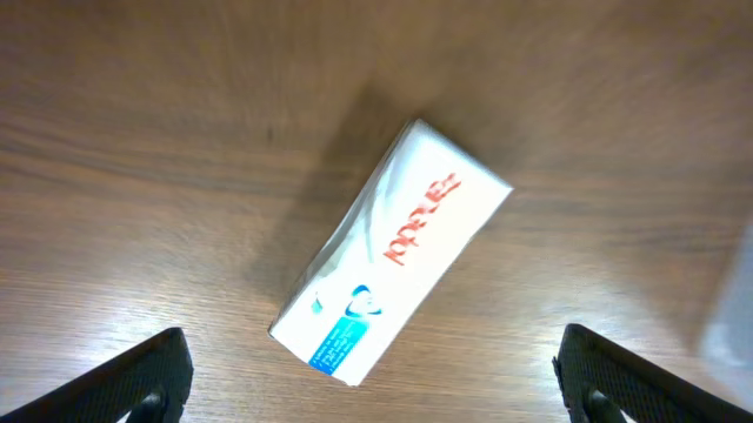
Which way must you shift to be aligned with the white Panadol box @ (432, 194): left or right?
Easy: right.
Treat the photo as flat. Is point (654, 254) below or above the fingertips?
In the photo, point (654, 254) is above the fingertips.
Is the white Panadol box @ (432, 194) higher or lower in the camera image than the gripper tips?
In the camera image, the white Panadol box @ (432, 194) appears higher than the gripper tips.
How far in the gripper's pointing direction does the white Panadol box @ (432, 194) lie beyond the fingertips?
3.0 in along the approach axis.
